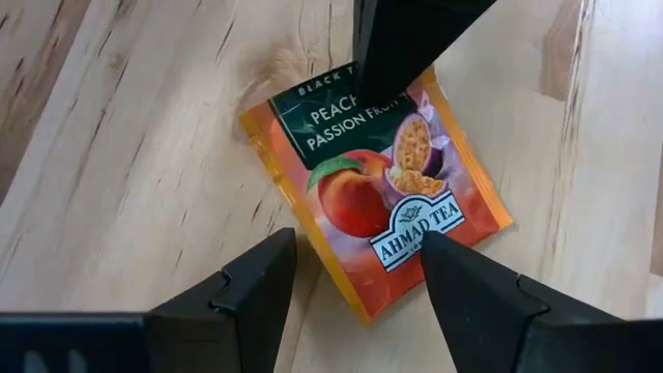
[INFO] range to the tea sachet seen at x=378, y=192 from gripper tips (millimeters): 21
